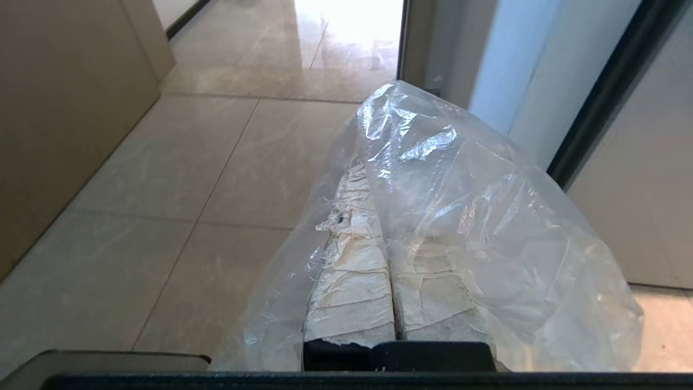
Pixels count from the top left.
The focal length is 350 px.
The distance between the lens and pixel (254, 59) is 1.6 m.
The range from the camera to pixel (73, 83) is 1.0 m.
The picture puts pixel (84, 296) at a depth of 0.8 m.
